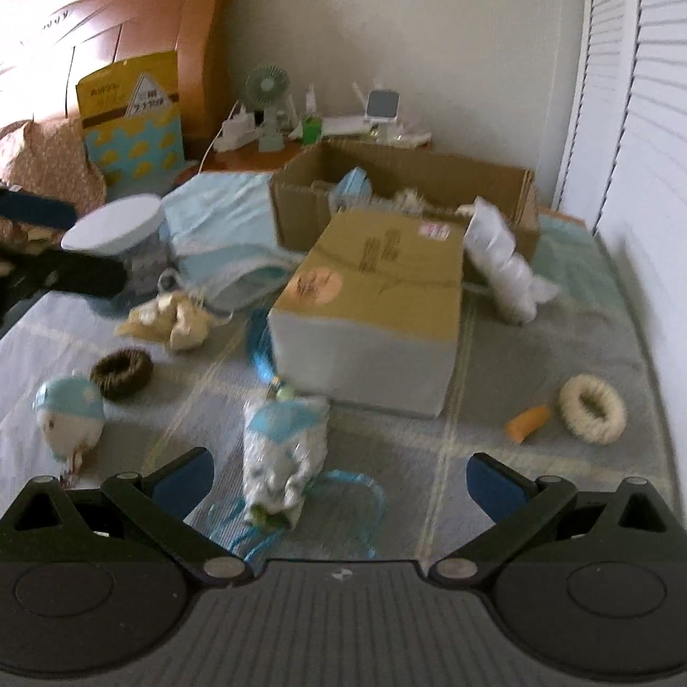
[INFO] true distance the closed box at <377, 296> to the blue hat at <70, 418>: 18.1 centimetres
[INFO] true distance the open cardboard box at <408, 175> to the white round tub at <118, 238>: 28.9 centimetres
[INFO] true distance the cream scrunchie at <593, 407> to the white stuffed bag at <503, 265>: 11.2 centimetres
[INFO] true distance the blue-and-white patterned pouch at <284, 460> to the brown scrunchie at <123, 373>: 13.4 centimetres
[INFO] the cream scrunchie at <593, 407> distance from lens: 20.7 centimetres
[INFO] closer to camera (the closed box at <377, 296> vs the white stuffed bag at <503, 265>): the closed box
